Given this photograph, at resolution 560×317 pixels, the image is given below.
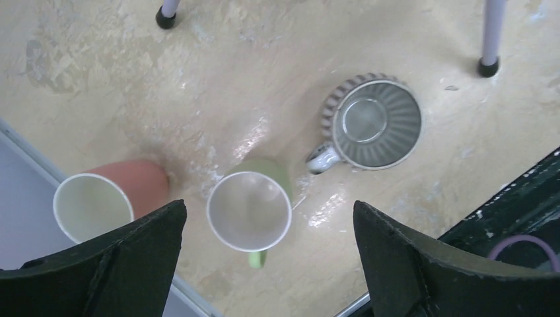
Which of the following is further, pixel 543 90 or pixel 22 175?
pixel 22 175

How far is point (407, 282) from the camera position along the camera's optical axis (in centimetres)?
8.5

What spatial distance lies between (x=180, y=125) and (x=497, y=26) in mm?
342

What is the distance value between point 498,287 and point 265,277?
0.380 metres

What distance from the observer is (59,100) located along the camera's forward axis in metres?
0.359

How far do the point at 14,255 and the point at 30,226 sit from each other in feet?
0.147

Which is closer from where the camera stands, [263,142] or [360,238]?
[360,238]

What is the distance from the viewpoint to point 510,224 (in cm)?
35.3

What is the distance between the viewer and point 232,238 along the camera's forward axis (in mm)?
281

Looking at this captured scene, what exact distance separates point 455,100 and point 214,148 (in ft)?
0.972

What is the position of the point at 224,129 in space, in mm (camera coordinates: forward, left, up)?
(354, 74, 40)

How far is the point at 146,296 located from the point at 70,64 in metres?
0.365

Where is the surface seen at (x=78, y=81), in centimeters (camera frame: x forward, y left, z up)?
(35.2, 25.8, 9.9)

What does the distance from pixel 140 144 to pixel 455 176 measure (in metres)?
0.401

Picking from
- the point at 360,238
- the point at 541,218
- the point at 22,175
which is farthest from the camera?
the point at 22,175

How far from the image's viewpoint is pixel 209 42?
332 millimetres

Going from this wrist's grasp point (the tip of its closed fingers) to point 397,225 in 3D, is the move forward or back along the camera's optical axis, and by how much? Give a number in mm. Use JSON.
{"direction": "back", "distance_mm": 43}

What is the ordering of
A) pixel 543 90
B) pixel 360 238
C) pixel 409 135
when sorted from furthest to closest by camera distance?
pixel 543 90, pixel 409 135, pixel 360 238

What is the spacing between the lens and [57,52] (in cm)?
34.6

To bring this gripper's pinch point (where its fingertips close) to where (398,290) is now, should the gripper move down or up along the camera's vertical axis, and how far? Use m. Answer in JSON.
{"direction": "down", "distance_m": 0.018}

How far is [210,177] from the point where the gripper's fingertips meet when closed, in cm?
23.8

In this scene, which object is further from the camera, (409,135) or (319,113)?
(319,113)

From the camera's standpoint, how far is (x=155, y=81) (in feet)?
1.136

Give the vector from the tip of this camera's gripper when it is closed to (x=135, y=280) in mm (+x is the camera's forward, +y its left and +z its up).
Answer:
(-52, 43, -17)

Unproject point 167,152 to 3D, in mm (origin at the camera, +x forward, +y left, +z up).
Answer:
(365, 151, 11)

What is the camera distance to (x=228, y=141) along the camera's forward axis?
0.357 meters

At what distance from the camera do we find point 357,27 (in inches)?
12.55
